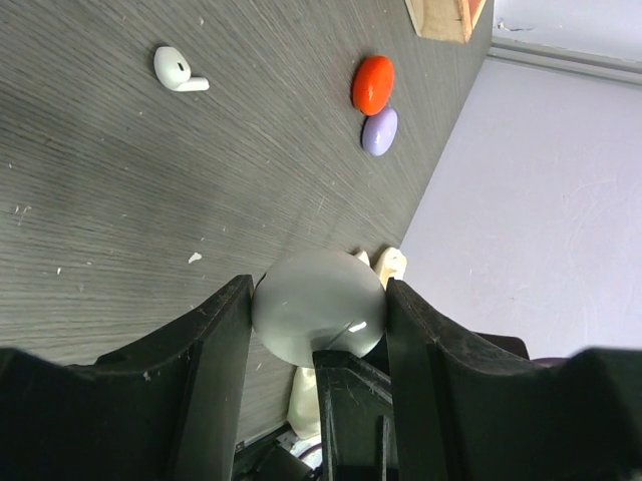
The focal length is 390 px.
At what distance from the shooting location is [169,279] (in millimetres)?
232

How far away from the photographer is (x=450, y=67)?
21.93 inches

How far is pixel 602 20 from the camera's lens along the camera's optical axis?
608 millimetres

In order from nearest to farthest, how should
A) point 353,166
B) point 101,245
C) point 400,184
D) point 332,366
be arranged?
point 332,366
point 101,245
point 353,166
point 400,184

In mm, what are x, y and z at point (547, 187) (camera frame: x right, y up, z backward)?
(399, 95, -689)

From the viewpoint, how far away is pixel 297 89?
0.880ft

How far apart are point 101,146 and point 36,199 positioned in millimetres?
33

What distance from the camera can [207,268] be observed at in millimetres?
258

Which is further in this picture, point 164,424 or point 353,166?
point 353,166

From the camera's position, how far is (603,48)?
2.169 ft

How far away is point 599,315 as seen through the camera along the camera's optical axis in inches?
24.76

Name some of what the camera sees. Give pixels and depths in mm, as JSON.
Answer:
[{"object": "round pale grey charging case", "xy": [315, 311], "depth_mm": 132}]

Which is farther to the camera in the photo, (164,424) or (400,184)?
(400,184)

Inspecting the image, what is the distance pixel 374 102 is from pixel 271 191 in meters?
0.126

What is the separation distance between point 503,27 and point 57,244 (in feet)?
2.623

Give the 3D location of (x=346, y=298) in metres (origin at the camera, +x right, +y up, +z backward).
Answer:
(0.009, -0.019, -0.133)

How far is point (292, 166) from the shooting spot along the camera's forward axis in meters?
0.301

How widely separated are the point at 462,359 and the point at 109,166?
0.164 metres
